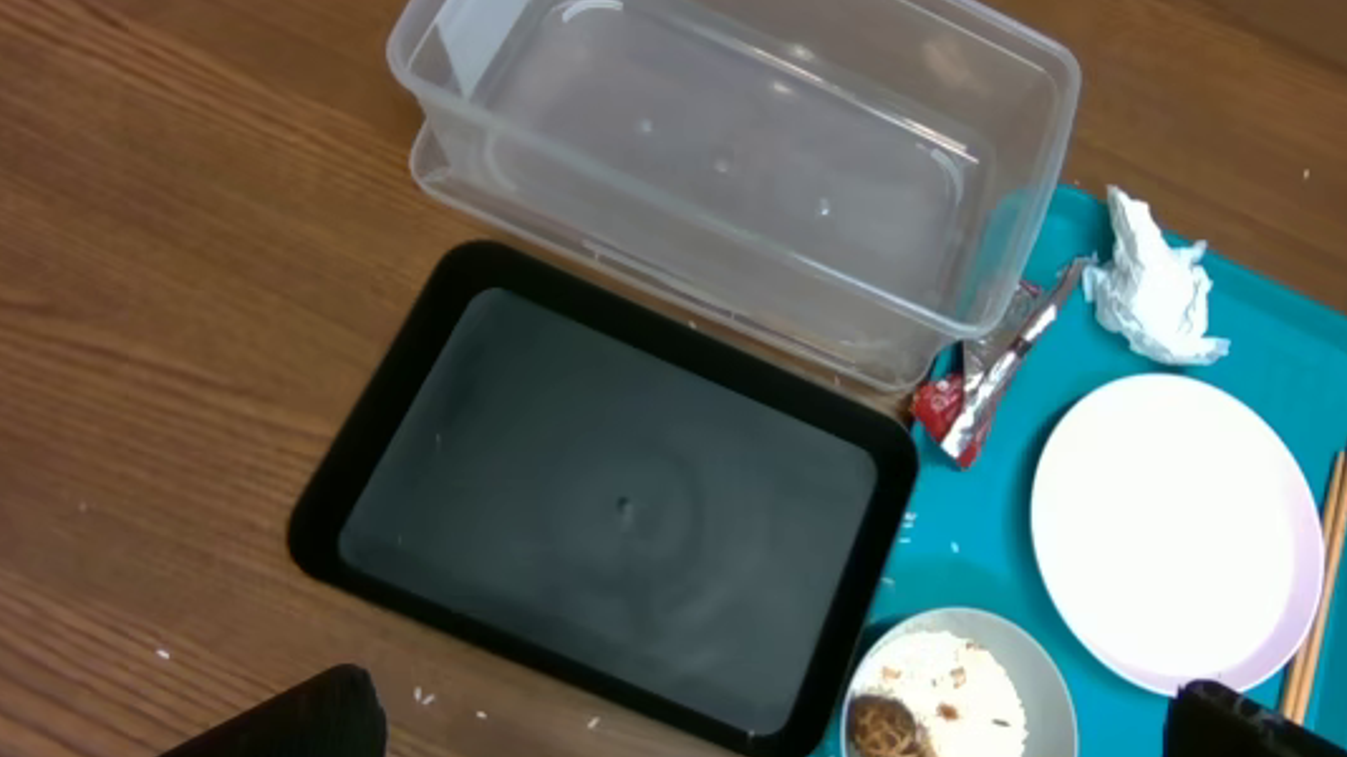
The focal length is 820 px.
<question>If an object sitting exactly at the photo's centre swapped places with the teal tray located at column 1310, row 369, which way would that object move, left or right? Answer in JSON.</question>
<answer>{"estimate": "right"}</answer>
<question>From the point of view of a person staring straight into this camera, is the teal tray located at column 1310, row 369 toward their right or left? Answer in JSON.</question>
<answer>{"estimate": "left"}</answer>
